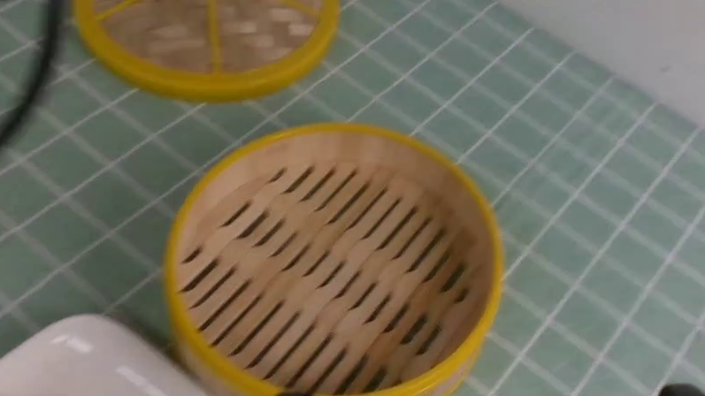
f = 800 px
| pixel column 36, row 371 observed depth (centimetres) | 53.2 |
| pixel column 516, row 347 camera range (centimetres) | 58.6 |
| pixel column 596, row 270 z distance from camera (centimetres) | 63.7 |
